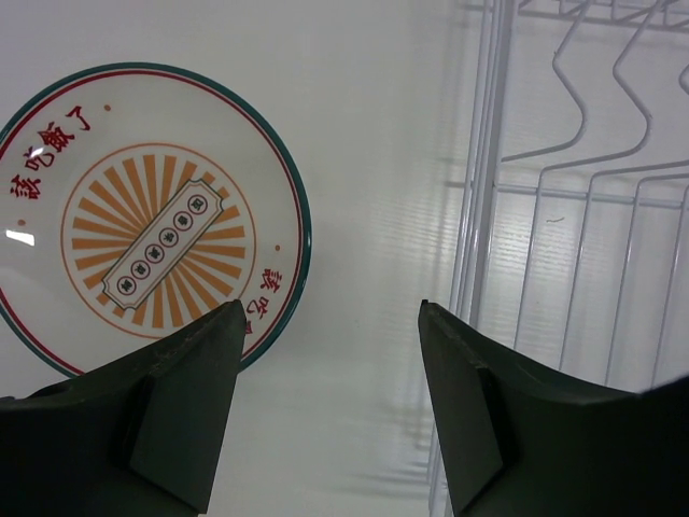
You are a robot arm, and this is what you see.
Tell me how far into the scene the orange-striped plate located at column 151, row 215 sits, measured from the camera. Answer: It's about 26.6 centimeters away.
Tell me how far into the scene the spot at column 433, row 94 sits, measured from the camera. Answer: It's about 26.6 centimeters away.
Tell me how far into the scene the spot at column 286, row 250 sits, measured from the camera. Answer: It's about 26.1 centimeters away.
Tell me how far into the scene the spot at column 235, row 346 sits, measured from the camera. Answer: It's about 13.8 centimeters away.
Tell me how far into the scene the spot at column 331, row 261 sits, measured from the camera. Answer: It's about 27.5 centimeters away.
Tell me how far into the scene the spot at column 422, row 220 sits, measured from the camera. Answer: It's about 27.3 centimeters away.
